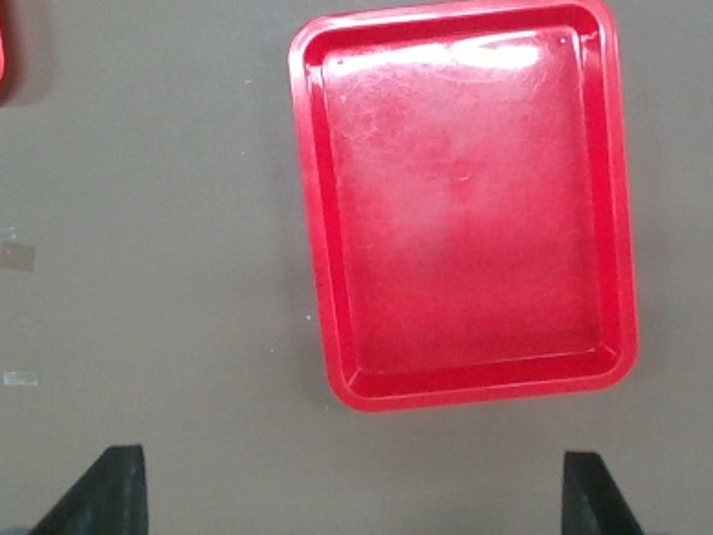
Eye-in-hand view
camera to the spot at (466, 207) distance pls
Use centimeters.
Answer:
60.2 centimetres
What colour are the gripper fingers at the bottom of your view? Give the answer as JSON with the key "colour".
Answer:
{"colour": "black"}
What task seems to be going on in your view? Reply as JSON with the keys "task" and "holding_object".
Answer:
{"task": "unclear; the open gripper is over a surface with an empty tray on it", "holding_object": false}
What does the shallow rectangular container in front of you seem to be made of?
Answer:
It seems to be made of shiny plastic.
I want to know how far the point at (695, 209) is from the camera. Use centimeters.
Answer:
58.8 centimetres
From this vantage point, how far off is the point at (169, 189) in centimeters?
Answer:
62.4 centimetres
